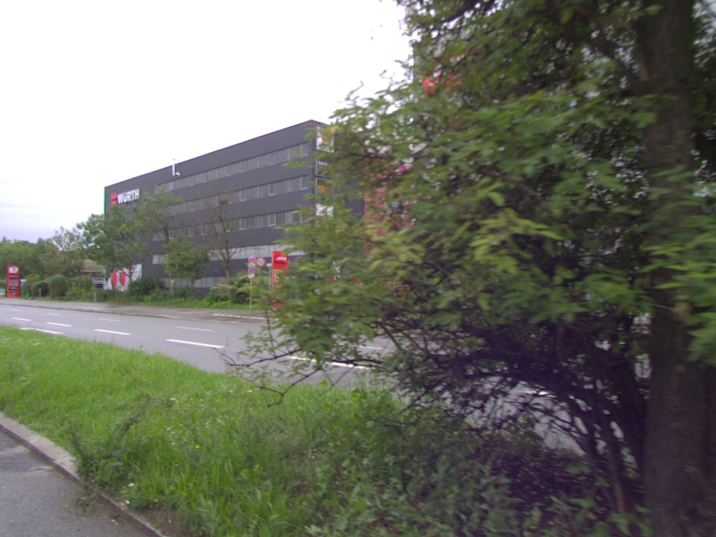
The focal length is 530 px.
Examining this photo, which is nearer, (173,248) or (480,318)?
(480,318)

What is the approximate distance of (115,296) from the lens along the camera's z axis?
49.2 m

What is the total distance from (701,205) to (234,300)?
35.7 meters

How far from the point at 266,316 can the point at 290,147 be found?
2391 centimetres

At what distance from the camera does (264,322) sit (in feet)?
78.4

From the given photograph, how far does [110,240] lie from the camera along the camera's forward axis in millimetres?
47793

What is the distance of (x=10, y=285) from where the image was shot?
259 ft

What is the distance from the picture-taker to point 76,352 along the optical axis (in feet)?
27.3

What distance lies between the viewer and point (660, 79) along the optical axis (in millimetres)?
1858

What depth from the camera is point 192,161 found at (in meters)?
47.2

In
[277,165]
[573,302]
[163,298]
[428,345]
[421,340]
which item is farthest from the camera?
[163,298]

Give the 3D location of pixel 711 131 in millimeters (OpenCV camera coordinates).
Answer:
(2271, -859, 3330)

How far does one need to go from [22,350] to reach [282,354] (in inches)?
202

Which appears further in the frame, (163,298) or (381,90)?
(163,298)

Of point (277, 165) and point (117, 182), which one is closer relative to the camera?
point (277, 165)

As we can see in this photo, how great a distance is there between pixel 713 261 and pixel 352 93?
1316mm

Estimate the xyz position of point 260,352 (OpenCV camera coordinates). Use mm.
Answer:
(-2166, 1824, 11975)

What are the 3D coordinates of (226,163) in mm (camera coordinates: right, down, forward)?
(-10575, -8205, 43639)

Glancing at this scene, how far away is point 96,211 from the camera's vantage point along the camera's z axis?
50.0 meters

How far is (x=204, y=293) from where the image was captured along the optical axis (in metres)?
45.6

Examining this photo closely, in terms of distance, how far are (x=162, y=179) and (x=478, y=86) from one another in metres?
54.1

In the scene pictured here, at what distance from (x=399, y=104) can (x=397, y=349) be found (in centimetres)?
1164

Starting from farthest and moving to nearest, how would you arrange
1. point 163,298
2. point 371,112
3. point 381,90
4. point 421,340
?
point 163,298 → point 421,340 → point 371,112 → point 381,90
